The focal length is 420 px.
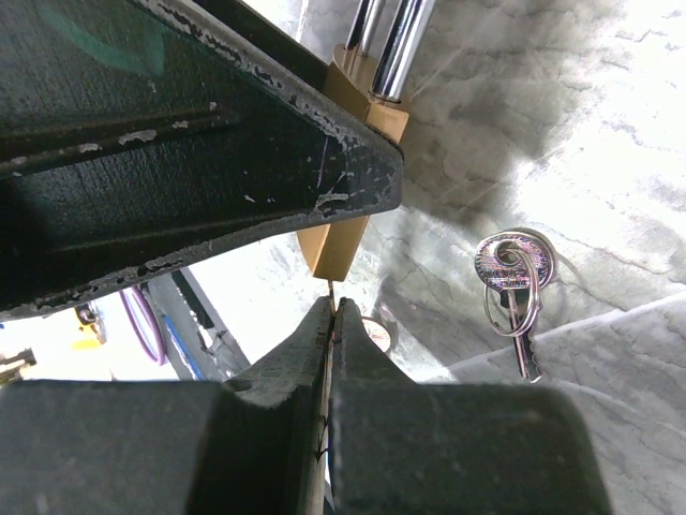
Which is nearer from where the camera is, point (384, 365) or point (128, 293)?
point (384, 365)

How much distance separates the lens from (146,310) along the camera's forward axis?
16.46 inches

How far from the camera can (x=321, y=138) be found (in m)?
0.079

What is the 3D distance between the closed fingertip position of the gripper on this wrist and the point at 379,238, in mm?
29

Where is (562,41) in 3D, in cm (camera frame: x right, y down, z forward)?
(4.6, -4.6, 9.0)

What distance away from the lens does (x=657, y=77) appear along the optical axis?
0.080 meters

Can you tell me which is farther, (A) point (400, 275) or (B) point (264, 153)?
(A) point (400, 275)

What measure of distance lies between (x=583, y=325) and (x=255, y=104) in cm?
9.1

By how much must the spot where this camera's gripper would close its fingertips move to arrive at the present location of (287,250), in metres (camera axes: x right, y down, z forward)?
(-0.025, -0.021, 0.051)

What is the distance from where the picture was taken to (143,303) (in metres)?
0.421

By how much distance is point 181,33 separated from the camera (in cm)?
6.4

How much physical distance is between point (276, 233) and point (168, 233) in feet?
0.067

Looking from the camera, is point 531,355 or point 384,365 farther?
point 531,355

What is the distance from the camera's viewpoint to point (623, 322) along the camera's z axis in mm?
96

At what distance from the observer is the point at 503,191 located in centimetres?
11.0

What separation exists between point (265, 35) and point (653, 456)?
149 millimetres

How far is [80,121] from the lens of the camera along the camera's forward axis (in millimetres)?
68

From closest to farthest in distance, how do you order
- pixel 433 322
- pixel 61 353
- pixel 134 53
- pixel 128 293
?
1. pixel 134 53
2. pixel 433 322
3. pixel 128 293
4. pixel 61 353

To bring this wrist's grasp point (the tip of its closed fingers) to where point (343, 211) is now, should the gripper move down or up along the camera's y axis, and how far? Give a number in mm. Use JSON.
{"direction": "up", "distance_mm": 27}

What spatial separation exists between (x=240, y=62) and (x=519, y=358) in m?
0.101

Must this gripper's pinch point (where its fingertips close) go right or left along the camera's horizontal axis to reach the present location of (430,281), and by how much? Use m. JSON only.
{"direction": "right", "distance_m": 0.031}

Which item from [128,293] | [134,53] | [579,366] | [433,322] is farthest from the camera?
[128,293]

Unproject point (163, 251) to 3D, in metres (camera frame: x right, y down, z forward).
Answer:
(-0.035, -0.001, 0.078)

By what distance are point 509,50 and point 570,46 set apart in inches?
0.55

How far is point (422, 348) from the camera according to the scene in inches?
5.88

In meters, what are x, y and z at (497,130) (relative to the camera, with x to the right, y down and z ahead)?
(0.037, -0.032, 0.106)

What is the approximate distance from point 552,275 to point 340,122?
0.066 m
